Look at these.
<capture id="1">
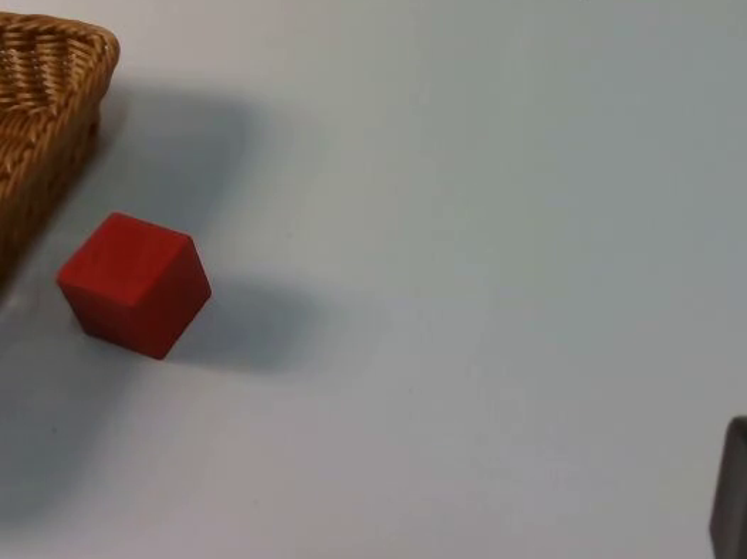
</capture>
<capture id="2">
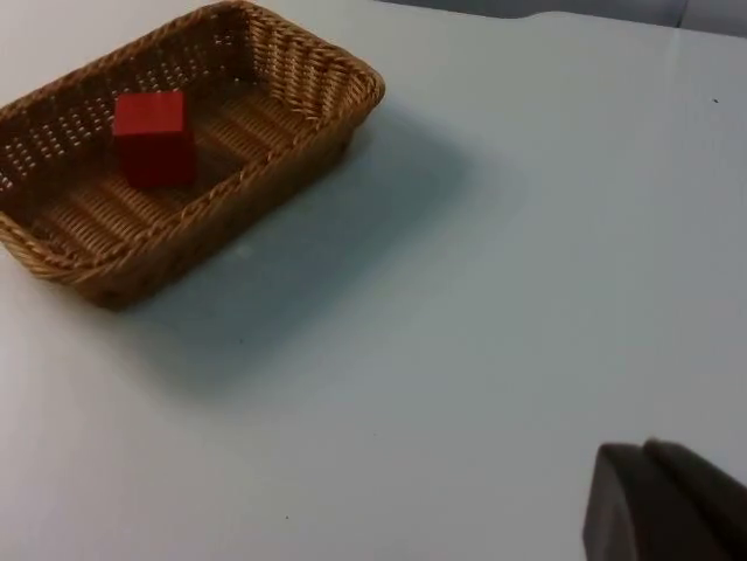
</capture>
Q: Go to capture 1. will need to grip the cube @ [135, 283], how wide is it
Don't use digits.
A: sixty-eight millimetres
